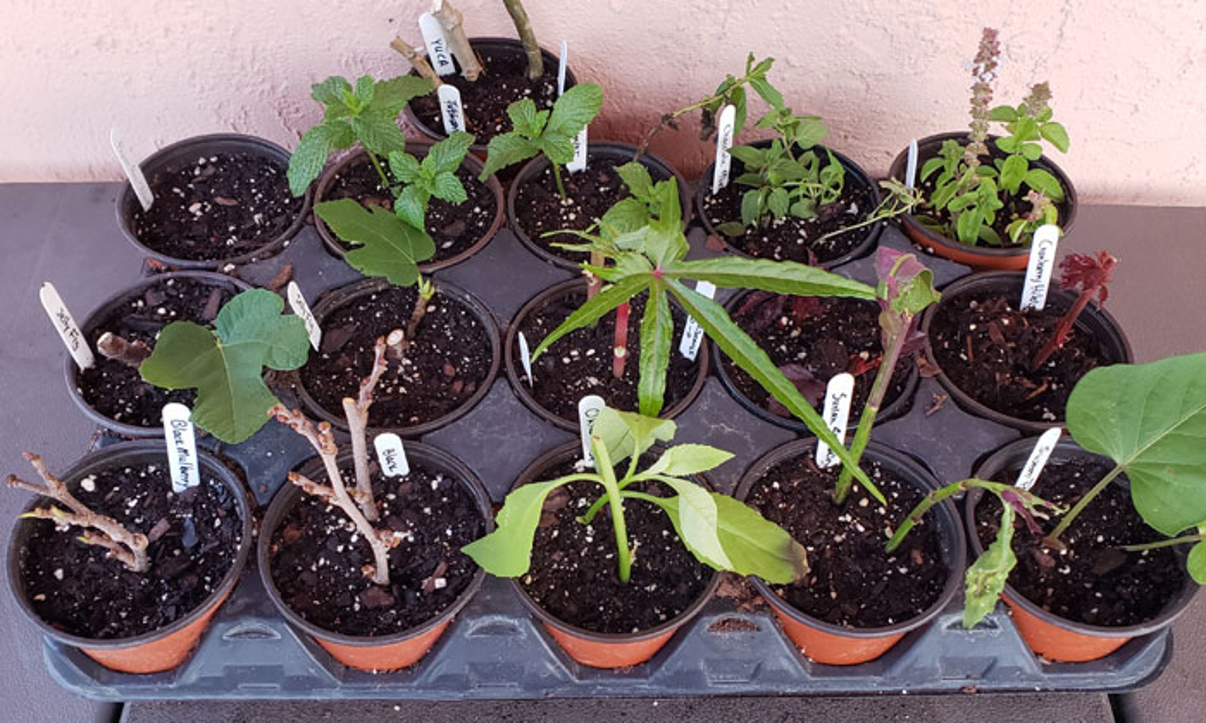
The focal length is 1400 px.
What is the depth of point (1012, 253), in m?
0.81
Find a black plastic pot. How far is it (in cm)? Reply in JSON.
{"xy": [378, 644], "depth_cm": 67.1}
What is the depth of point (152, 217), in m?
0.84
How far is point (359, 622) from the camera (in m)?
0.69
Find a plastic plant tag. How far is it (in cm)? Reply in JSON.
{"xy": [836, 415], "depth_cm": 70.4}
